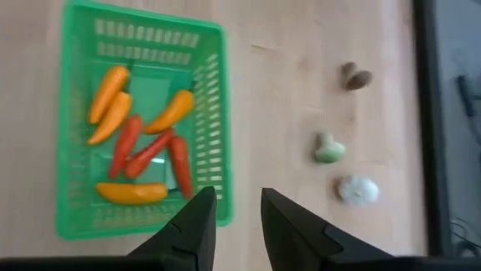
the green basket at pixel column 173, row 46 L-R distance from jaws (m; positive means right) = -0.045
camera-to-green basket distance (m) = 0.222
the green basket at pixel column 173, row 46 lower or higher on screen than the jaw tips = higher
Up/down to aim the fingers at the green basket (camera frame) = up
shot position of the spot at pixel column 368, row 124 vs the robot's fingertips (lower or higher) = higher
